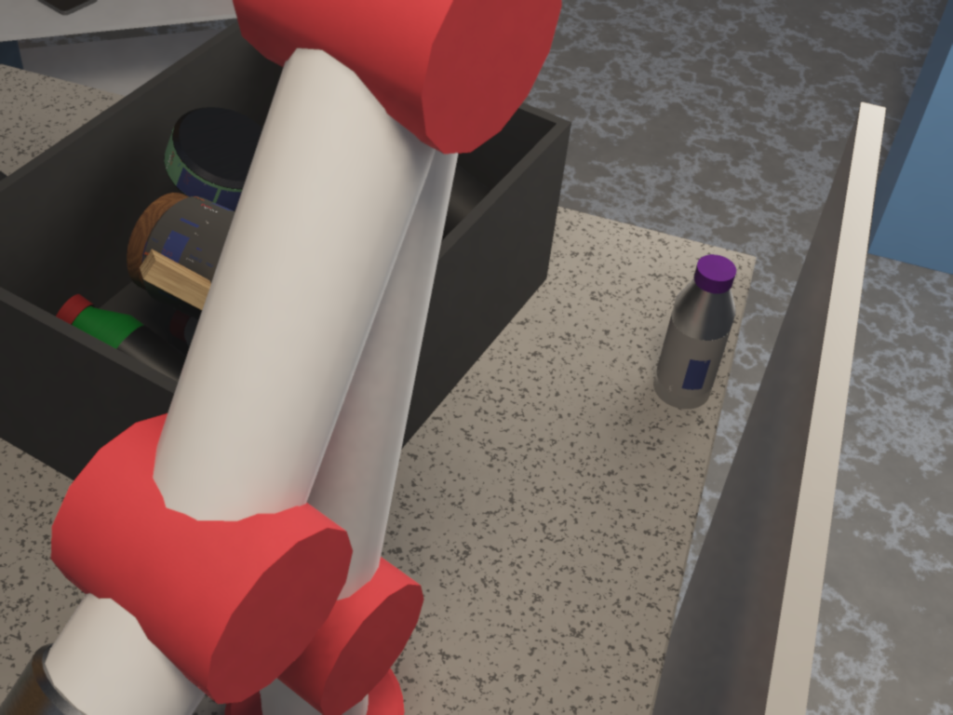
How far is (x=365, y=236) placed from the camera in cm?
46.4

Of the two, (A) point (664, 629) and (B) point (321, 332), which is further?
(A) point (664, 629)

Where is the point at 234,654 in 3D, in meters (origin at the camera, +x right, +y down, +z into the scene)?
(-0.095, 0.116, 0.485)

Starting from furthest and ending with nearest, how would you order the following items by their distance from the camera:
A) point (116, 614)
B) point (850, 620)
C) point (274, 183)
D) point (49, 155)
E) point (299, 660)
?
point (850, 620), point (49, 155), point (299, 660), point (116, 614), point (274, 183)

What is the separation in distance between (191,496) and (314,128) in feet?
0.49

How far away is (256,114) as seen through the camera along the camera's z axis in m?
1.12

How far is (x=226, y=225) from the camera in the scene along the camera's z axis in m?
0.91

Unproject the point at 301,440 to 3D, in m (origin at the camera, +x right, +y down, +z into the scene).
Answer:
(-0.069, 0.033, 0.485)

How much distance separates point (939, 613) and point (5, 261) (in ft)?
4.85

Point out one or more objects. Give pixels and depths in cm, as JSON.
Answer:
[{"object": "block", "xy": [175, 278], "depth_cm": 85.7}]

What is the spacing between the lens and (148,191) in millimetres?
1030

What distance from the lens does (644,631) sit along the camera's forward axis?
0.87 m

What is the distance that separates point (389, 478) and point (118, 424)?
296 millimetres

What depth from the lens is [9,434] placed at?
927mm

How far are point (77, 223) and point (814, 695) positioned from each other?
49.20 inches

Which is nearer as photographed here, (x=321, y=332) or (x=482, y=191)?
(x=321, y=332)

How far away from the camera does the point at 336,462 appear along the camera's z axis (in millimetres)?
573

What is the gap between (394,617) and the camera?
666 millimetres
